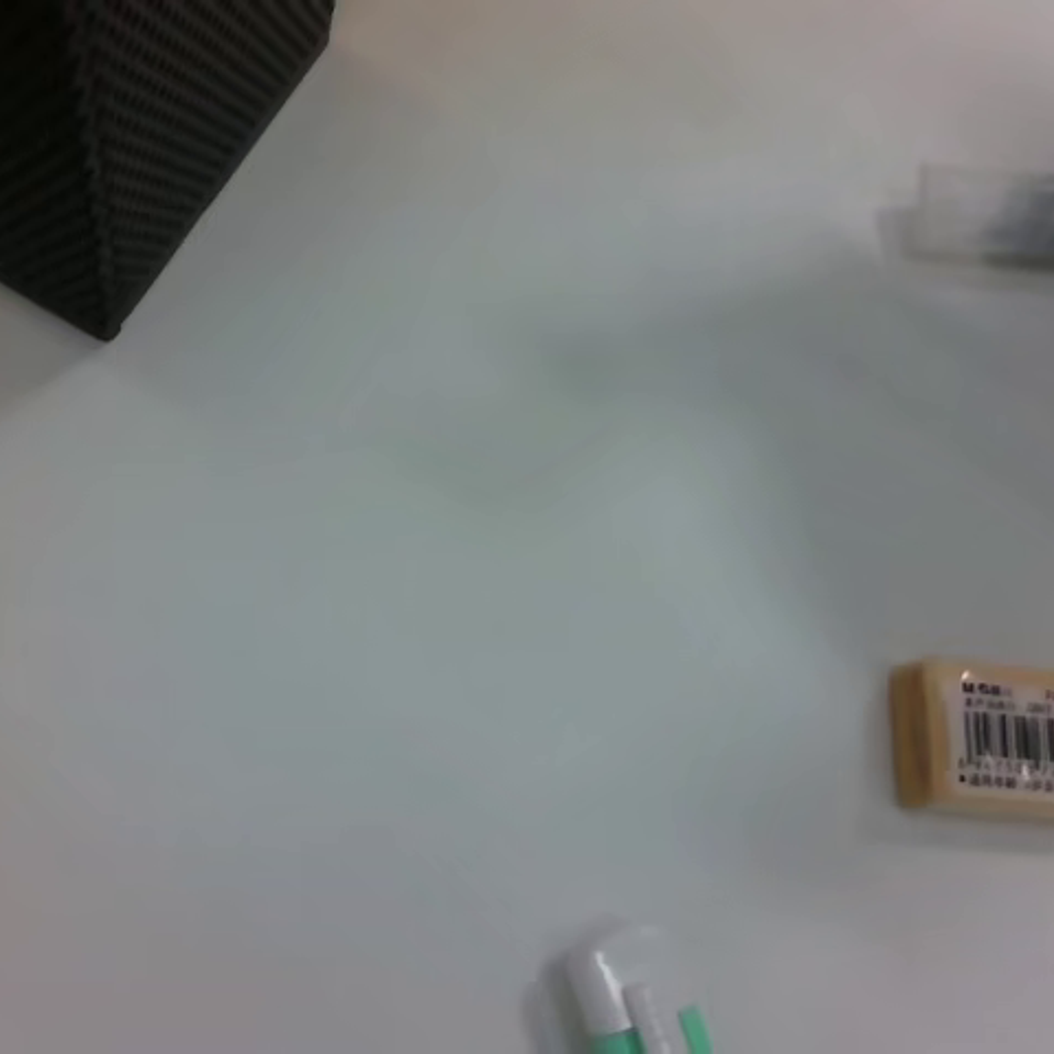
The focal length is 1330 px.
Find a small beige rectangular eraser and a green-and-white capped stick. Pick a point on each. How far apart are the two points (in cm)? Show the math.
Small beige rectangular eraser: at (993, 743), depth ≈ 20.1 cm
Green-and-white capped stick: at (624, 1006), depth ≈ 18.8 cm
Difference in the image plane ≈ 6.7 cm
Depth difference = 20.1 - 18.8 = 1.3 cm
Straight-line distance = √(difference in the image plane² + depth difference²) = √(6.7² + 1.3²) = 6.8 cm
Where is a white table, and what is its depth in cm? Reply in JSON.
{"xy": [394, 569], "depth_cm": 20.9}
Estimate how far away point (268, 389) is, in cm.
21.5
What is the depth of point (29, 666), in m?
0.198
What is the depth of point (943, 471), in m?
0.225
